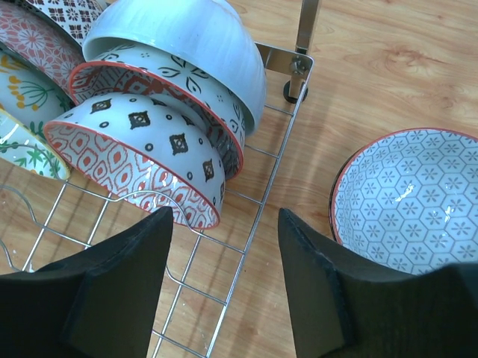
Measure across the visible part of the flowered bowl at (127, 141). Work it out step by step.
Real size ≈ 9.1 cm
Opposite edges: (71, 110), (223, 196)
Size in pixels = √((223 − 71)² + (196 − 110)²) = 175 px
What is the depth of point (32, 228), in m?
0.280
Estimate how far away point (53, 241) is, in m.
0.276
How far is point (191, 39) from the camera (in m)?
0.141
